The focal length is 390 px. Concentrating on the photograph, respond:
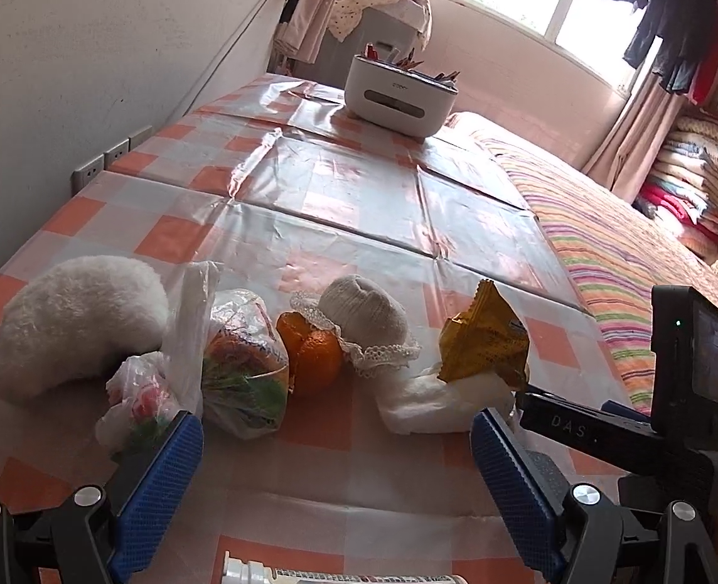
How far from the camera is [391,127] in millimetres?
673

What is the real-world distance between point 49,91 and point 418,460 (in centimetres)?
60.2

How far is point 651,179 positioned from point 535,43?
125.9 cm

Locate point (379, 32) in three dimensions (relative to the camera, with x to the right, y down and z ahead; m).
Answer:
(0.124, -1.332, 1.658)

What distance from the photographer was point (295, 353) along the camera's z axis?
0.18m

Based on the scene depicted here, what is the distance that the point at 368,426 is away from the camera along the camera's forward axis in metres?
0.21

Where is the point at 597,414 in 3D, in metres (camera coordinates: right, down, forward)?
(0.130, 0.063, 0.173)

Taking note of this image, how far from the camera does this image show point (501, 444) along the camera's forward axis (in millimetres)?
92

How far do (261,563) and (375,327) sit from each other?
0.13m

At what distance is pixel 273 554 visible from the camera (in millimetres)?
137

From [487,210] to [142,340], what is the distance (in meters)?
0.49

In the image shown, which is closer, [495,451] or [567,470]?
[495,451]

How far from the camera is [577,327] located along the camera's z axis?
37.7cm

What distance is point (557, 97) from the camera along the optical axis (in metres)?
2.26

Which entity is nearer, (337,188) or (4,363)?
(4,363)

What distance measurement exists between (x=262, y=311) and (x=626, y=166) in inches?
117.97

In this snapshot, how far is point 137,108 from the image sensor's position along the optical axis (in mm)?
601

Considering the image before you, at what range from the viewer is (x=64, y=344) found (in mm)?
134

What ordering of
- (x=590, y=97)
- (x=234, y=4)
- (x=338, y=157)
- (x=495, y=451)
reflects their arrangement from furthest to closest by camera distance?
1. (x=590, y=97)
2. (x=234, y=4)
3. (x=338, y=157)
4. (x=495, y=451)

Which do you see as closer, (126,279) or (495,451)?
(495,451)

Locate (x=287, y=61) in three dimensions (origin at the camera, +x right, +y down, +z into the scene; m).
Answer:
(-0.316, -1.082, 1.558)

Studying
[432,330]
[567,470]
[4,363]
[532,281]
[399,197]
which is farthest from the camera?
[399,197]

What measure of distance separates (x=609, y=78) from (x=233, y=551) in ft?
10.69
